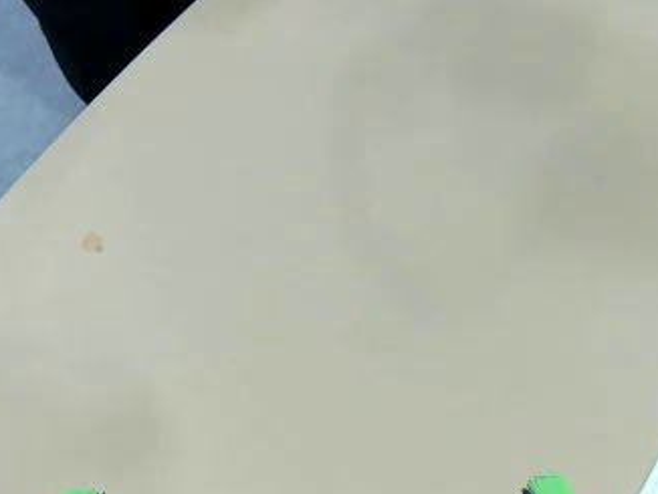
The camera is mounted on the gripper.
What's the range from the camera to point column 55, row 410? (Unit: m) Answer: About 0.553 m.
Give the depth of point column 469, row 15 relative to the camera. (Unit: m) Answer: About 0.727 m.
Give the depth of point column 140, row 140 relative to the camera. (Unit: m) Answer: About 0.652 m.
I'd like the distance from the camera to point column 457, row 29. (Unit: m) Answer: About 0.717 m.
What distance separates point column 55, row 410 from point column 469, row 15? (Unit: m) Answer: About 0.551 m.
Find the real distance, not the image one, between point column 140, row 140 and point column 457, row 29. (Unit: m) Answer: About 0.333 m.
